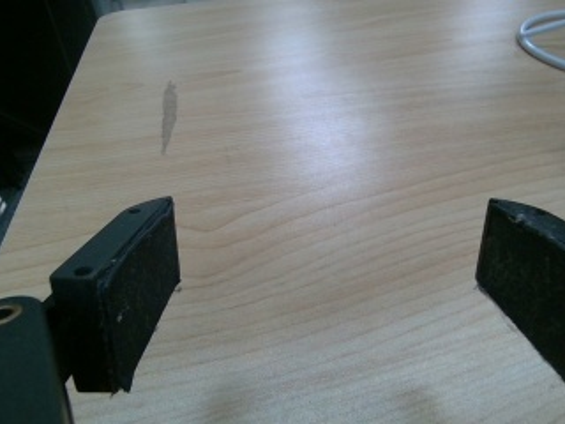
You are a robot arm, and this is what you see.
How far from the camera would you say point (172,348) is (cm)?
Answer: Approximately 13.1 centimetres.
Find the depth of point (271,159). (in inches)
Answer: Approximately 8.1 inches.
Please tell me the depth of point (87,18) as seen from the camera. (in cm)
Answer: Approximately 117.5 centimetres.
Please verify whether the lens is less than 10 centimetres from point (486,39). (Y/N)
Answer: N.
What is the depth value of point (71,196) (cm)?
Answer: Approximately 19.2 centimetres.
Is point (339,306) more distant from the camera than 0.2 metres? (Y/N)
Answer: N.
